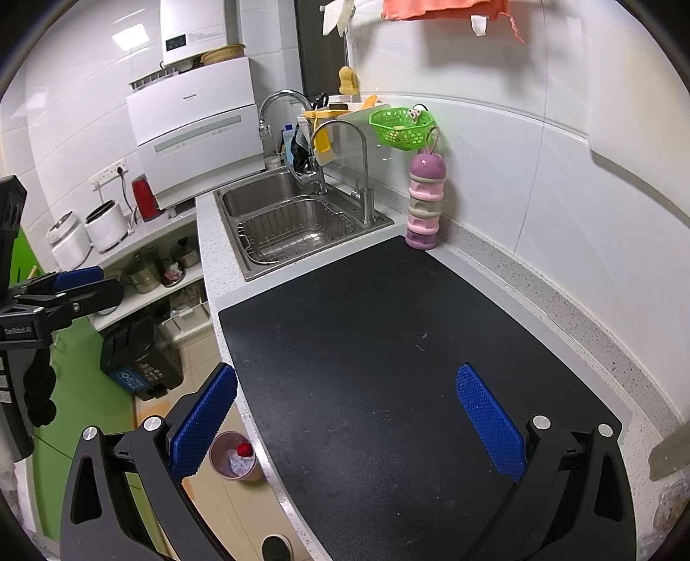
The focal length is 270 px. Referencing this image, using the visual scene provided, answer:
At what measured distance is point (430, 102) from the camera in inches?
17.52

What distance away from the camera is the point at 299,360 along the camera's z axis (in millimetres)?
395

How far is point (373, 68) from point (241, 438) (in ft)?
4.469

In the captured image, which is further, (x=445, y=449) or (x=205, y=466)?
(x=205, y=466)

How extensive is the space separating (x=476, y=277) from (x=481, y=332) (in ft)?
0.473

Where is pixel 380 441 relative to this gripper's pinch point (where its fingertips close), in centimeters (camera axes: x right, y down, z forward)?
(4.0, 15.1, 16.8)

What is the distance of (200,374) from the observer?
1301 millimetres

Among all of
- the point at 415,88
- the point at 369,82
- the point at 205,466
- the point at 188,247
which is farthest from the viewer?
the point at 188,247

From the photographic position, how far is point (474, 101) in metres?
0.360

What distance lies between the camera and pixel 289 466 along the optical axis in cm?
27.7

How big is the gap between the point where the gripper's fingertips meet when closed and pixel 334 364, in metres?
0.268

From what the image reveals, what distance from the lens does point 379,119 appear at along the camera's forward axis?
0.517 m

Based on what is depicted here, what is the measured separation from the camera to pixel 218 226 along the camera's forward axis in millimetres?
756

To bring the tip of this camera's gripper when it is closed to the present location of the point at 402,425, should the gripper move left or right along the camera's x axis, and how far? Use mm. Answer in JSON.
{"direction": "right", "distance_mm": 70}

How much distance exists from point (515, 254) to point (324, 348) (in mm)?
404

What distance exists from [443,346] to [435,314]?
0.069 metres

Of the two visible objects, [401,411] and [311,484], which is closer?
[311,484]

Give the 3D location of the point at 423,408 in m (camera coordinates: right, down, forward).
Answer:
(0.102, 0.155, 0.326)

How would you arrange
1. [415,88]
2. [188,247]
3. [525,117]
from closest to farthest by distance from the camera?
[525,117]
[415,88]
[188,247]

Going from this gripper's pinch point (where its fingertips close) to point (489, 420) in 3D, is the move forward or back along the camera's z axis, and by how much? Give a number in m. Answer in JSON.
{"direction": "back", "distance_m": 0.050}

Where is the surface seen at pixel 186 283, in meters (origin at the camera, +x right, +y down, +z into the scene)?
(-0.869, -0.051, 1.243)

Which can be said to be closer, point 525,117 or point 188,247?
point 525,117

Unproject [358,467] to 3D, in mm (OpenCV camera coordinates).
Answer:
(12, 212, 273)

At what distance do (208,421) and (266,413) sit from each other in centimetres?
28.7

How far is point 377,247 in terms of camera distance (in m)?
0.600

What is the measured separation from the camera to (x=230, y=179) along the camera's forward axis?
1.068 metres

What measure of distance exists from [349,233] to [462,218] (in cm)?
28.6
